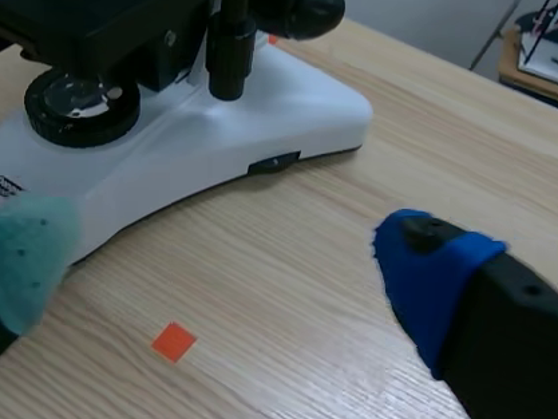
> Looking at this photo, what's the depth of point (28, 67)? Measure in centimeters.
43.6 cm
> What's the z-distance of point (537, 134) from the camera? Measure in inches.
18.9 in
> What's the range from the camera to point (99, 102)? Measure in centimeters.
30.0 cm
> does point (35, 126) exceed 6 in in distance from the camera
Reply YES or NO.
YES
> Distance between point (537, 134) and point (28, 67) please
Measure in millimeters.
451 mm
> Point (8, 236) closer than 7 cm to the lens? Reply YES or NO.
NO
